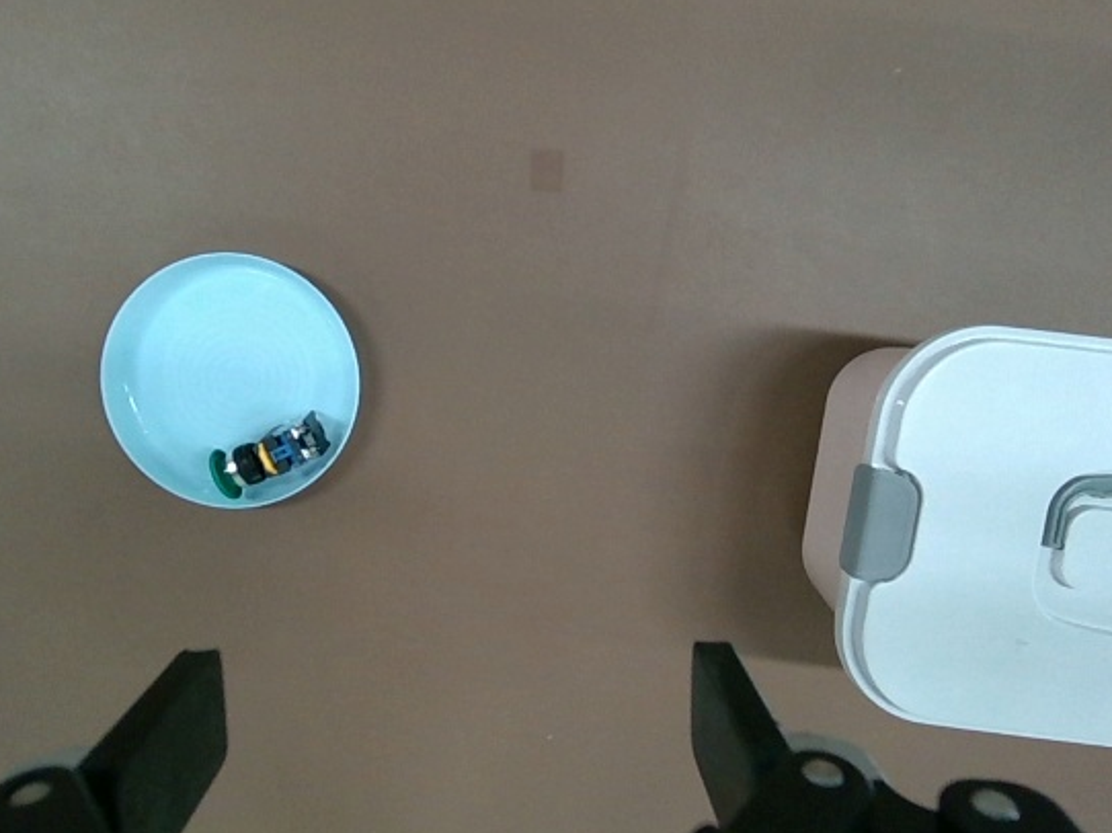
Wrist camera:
[request] The light blue plate near (226, 343): how wide?
[reply] about 183 millimetres
